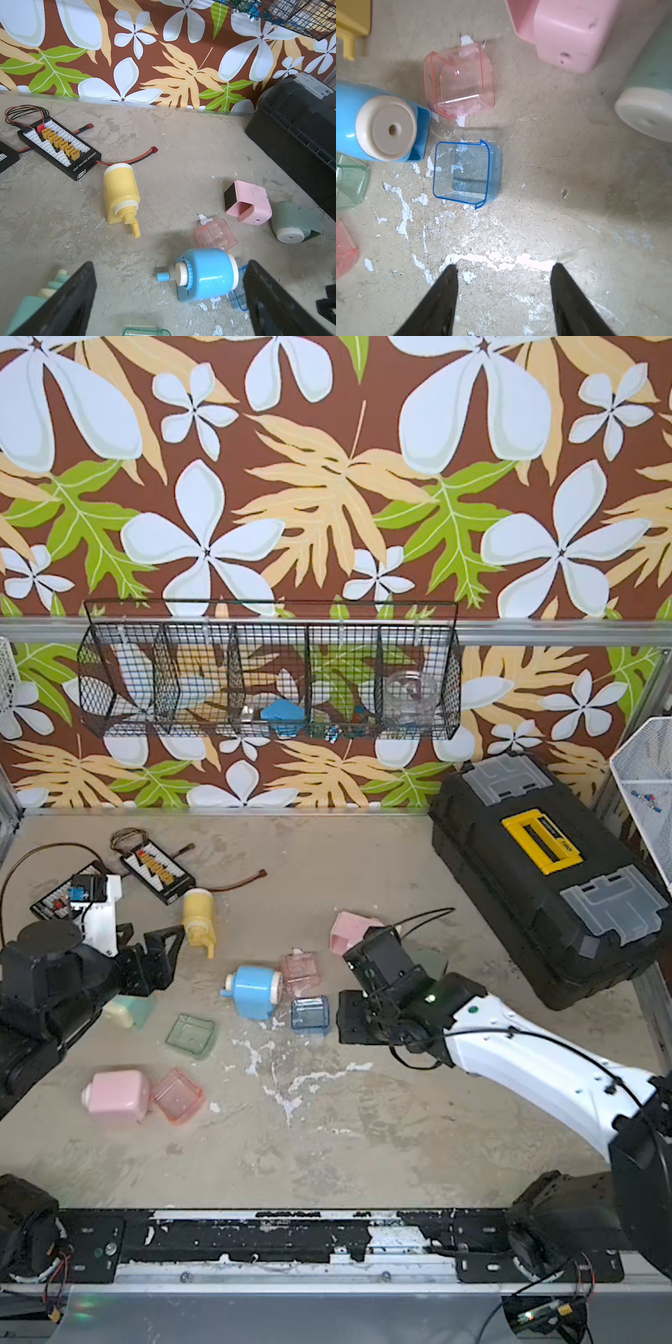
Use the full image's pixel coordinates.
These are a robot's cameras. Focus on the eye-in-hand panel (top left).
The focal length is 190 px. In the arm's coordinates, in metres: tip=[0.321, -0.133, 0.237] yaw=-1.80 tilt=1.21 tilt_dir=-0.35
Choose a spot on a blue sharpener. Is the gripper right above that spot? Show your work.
Blue sharpener: at (208, 273)
Spot straight below the gripper: (124, 315)
Offset right in the picture ~ 0.091 m
Offset up in the picture ~ 0.036 m
Picture right, in the arm's axes = (cos(yaw), sin(yaw)) = (cos(-1.80), sin(-1.80)) = (-0.227, -0.974)
Picture up, in the arm's axes = (-sin(yaw), cos(yaw)) = (0.974, -0.227)
Move = offset right * picture right + offset up * picture up = 0.091 * (-0.227, -0.974) + 0.036 * (0.974, -0.227) = (0.014, -0.097) m
Goal = tip + move = (0.321, -0.133) + (0.014, -0.097) = (0.335, -0.230) m
Distance to move = sqrt(0.014**2 + (-0.097)**2) = 0.098 m
Lined up (within 0.02 m)? 0.098 >= 0.02, so no
